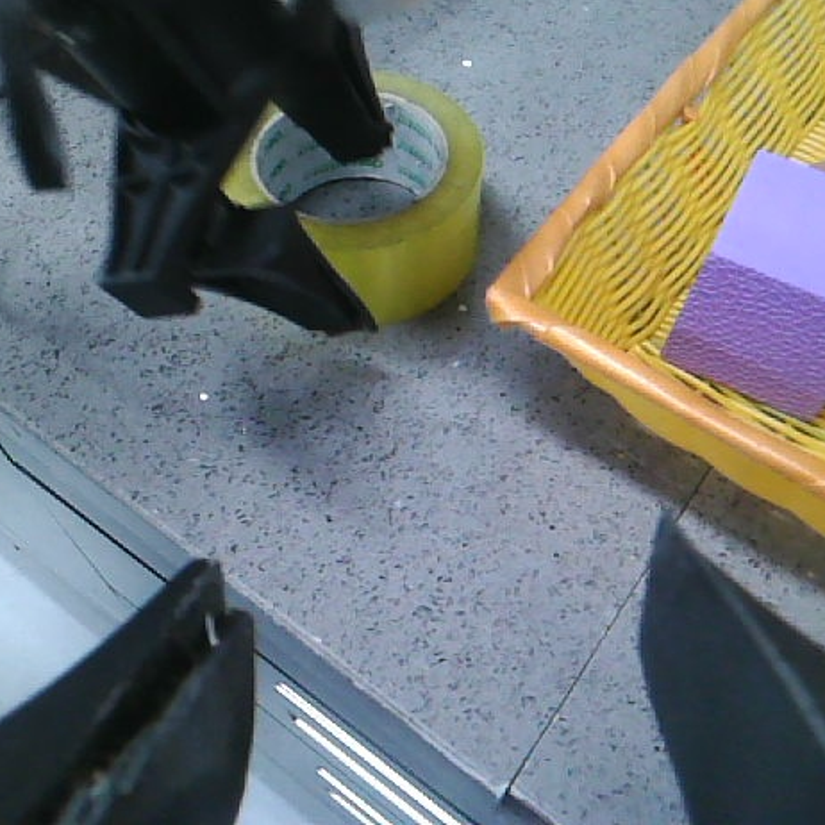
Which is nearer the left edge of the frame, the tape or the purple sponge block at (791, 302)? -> the tape
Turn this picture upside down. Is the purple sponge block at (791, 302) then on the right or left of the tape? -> left
